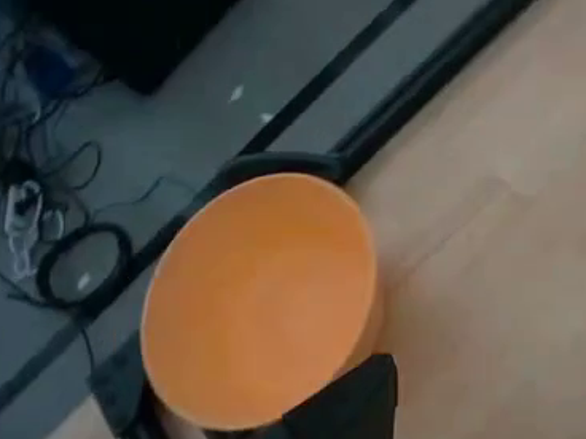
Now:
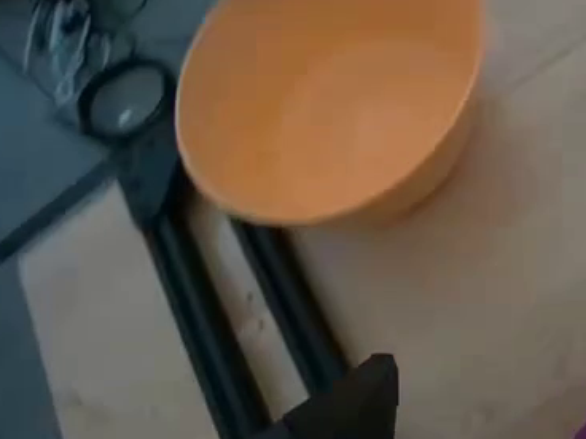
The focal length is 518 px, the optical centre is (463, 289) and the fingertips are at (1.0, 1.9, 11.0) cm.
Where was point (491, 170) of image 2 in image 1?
[405, 343]
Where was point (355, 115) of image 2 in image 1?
[292, 315]
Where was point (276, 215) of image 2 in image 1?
[242, 425]
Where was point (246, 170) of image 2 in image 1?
[208, 385]
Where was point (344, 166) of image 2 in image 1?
[291, 361]
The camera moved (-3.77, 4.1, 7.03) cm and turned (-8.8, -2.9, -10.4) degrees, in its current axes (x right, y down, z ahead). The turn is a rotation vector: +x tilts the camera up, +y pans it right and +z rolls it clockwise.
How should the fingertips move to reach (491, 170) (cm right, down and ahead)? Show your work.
In image 1: (405, 343)
Lens distortion: small
Corrected for the turn = (405, 343) rotated by (8.8, 2.9, 10.4) degrees = (430, 255)
Disparity in y = 255 - 170 = 85 px
Pixels from centre = 255 - 289 = -34 px
Depth = (focal length * move down - pixels from centre * move ahead) / disparity = (518 * 4.1 - (-34) * 7.03) / 85 = (2123.8 - (-239.02)) / 85 = 2362.82 / 85 = 27.8 cm
Right of the camera = (x - centre x) * depth / focal length = (491 - 463) * 27.8 / 518 = 1.5 cm
Down from the camera = (y - centre y) * depth / focal length = (170 - 289) * 27.8 / 518 = -6.4 cm
From the fingertips = (right, down, depth) - fingertips = (1.5, -6.4, 27.8) - (1.0, 1.9, 11.0) = (0.5, -8.3, 16.8) cm
Is that point where the fingertips would close? no
